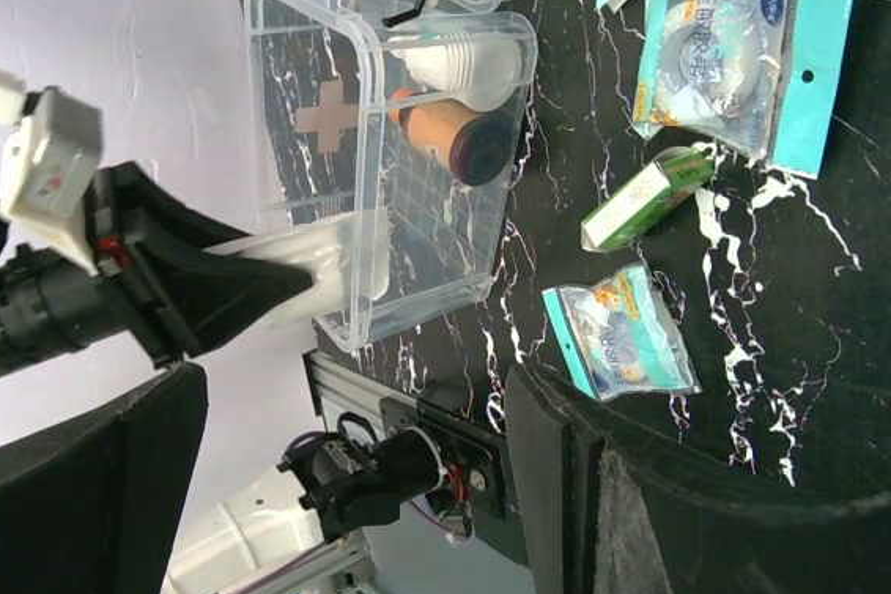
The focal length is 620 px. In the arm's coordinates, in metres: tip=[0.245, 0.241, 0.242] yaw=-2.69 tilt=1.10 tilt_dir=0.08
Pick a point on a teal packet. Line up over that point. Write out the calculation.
Teal packet: at (616, 330)
Spot straight below the gripper: (848, 206)
Gap right in the picture ≈ -0.081 m
Gap up in the picture ≈ -0.103 m
Picture right, in the arm's axes = (cos(yaw), sin(yaw)) = (cos(-2.69), sin(-2.69)) = (-0.900, -0.436)
Picture up, in the arm's axes = (-sin(yaw), cos(yaw)) = (0.436, -0.900)
Move = gap right × picture right + gap up × picture up = -0.081 × (-0.900, -0.436) + (-0.103) × (0.436, -0.900) = (0.028, 0.128) m
Target = tip + move = (0.245, 0.241) + (0.028, 0.128) = (0.273, 0.369) m
Distance to move = √(0.028² + 0.128²) = 0.131 m
Lined up already (within 0.02 m)? 0.131 ≥ 0.02, so no
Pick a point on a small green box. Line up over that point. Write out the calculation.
Small green box: at (679, 170)
Spot straight below the gripper: (848, 206)
Gap right in the picture ≈ -0.063 m
Gap up in the picture ≈ -0.002 m
Picture right, in the arm's axes = (cos(yaw), sin(yaw)) = (cos(-2.69), sin(-2.69)) = (-0.900, -0.436)
Picture up, in the arm's axes = (-sin(yaw), cos(yaw)) = (0.436, -0.900)
Move = gap right × picture right + gap up × picture up = -0.063 × (-0.900, -0.436) + (-0.002) × (0.436, -0.900) = (0.056, 0.029) m
Target = tip + move = (0.245, 0.241) + (0.056, 0.029) = (0.301, 0.270) m
Distance to move = √(0.056² + 0.029²) = 0.063 m
Lined up already (within 0.02 m)? 0.063 ≥ 0.02, so no
